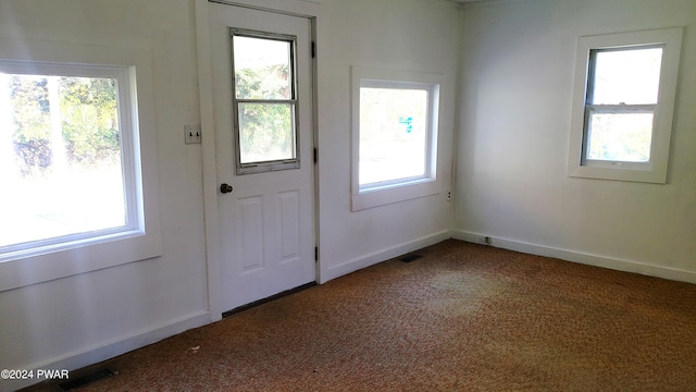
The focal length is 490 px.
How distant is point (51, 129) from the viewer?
2580 mm

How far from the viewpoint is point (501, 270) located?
4.36m

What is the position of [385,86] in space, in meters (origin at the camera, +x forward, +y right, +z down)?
(4.48, 0.35, -1.01)

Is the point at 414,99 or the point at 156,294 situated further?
the point at 414,99

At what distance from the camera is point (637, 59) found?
411 cm

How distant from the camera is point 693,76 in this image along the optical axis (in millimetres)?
3828

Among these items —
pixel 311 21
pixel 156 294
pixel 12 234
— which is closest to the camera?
pixel 12 234

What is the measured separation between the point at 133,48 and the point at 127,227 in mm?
1031

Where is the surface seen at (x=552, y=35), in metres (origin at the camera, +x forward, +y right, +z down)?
(4.48, 1.89, -1.48)

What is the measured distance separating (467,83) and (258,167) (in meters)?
2.69

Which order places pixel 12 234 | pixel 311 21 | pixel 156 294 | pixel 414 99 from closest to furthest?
pixel 12 234 < pixel 156 294 < pixel 311 21 < pixel 414 99

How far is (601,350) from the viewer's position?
2.92 meters

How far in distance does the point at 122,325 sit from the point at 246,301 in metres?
0.89

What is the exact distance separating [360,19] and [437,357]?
2.76 m

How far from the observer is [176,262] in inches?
121

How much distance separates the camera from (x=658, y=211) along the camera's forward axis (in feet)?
13.5

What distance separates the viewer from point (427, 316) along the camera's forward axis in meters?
3.40

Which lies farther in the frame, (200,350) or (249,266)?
(249,266)

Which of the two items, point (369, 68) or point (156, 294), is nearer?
point (156, 294)

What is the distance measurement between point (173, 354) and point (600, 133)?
3921 millimetres

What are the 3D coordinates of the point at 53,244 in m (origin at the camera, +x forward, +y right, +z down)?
(2.61, -1.58, 0.26)

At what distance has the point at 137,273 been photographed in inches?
114

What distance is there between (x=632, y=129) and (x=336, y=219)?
2.66 meters
